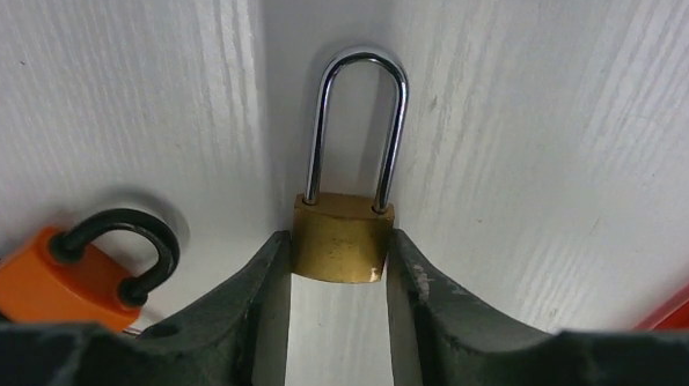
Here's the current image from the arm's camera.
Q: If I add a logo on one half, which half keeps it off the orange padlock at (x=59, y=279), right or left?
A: right
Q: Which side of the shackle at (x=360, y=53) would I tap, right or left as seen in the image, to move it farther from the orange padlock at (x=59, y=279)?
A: left
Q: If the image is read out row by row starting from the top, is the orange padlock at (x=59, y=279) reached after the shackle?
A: yes
